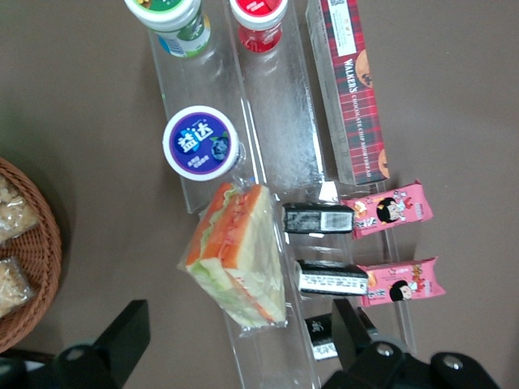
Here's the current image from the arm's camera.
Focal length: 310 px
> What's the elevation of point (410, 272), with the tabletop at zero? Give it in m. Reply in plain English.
Its height is 0.069 metres.
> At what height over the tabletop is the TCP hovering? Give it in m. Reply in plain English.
The drop is 0.315 metres.
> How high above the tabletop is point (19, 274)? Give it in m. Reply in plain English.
It's 0.034 metres up.
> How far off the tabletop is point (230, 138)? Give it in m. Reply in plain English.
It's 0.233 metres up.
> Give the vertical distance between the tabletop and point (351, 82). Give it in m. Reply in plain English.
Its height is 0.113 metres.
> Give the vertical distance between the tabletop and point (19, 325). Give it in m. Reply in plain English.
It's 0.055 metres up.
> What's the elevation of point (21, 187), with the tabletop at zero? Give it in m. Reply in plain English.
Its height is 0.054 metres.
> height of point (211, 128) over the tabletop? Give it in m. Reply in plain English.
It's 0.234 metres up.
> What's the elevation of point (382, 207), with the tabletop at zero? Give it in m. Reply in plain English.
It's 0.068 metres up.
